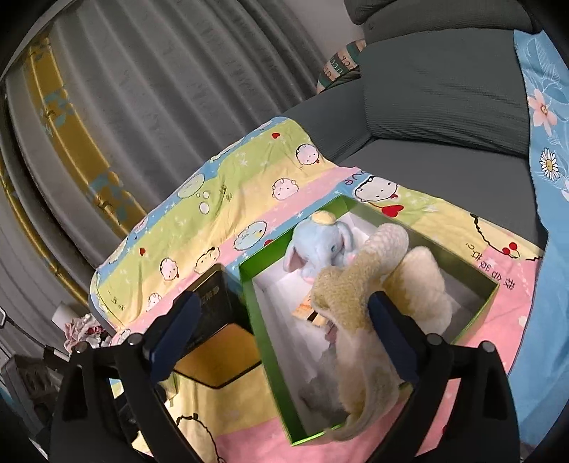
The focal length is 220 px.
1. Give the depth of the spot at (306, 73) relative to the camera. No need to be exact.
1.01 m
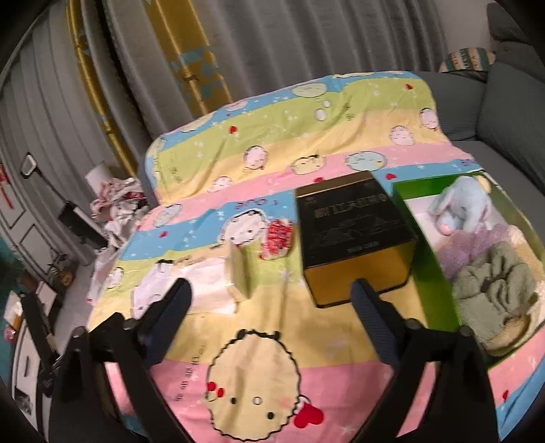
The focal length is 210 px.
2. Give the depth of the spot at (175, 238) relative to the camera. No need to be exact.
0.47 m
